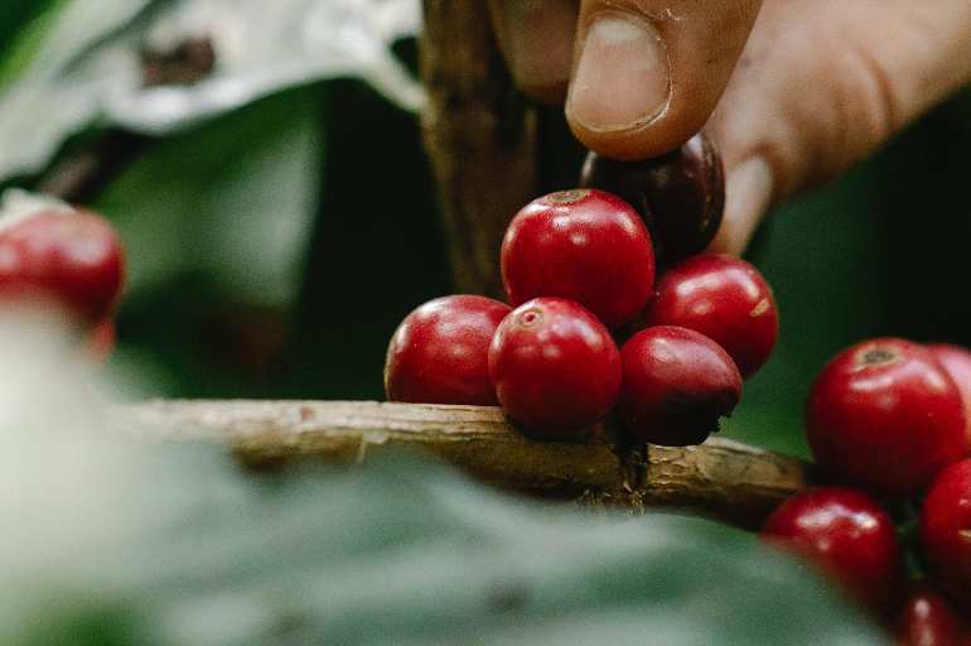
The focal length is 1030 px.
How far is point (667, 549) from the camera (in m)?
0.071
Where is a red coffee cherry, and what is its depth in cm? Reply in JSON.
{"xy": [884, 418], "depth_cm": 10.0}
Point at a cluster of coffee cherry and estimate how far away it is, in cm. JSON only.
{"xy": [604, 312], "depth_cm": 9.4}
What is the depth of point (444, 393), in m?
0.093
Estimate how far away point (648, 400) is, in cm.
8.8
